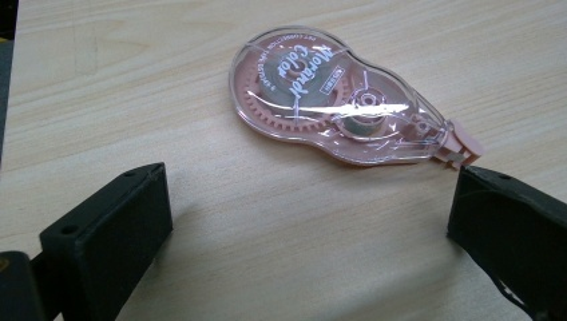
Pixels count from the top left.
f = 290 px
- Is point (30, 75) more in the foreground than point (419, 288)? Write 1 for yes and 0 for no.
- 0
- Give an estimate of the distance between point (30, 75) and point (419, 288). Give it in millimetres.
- Best guess: 180 millimeters.
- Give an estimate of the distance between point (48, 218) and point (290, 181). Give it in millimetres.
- ~87 millimeters
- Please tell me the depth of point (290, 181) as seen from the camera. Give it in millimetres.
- The depth is 107 millimeters.
